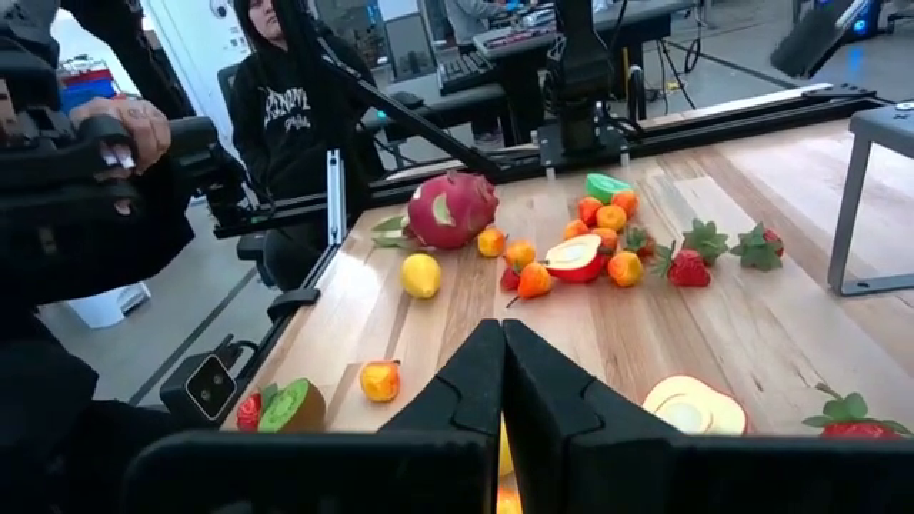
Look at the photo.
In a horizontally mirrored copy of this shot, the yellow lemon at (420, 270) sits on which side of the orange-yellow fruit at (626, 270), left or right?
right
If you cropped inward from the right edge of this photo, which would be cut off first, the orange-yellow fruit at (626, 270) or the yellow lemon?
the orange-yellow fruit
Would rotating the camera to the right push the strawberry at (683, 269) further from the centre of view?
no
